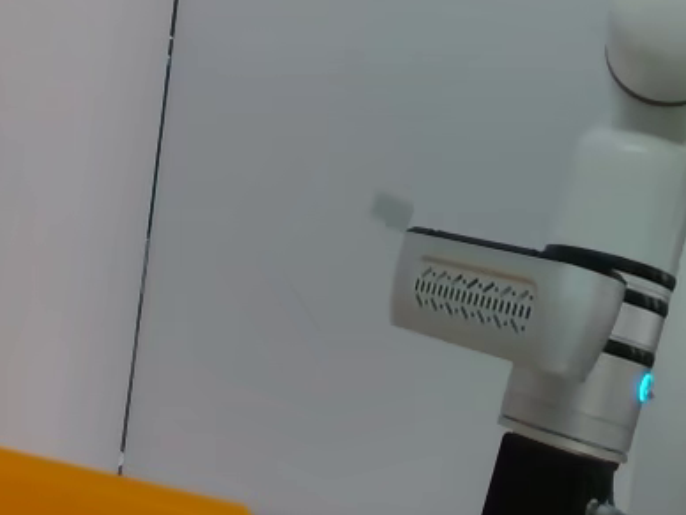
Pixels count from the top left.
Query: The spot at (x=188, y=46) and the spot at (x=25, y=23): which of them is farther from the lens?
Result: the spot at (x=188, y=46)
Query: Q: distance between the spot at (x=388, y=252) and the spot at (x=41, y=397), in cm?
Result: 27.6 cm
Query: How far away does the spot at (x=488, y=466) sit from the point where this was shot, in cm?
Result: 81.6 cm
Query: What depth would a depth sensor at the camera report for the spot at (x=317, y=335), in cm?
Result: 84.3 cm
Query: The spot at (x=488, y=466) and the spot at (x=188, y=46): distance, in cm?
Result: 40.2 cm
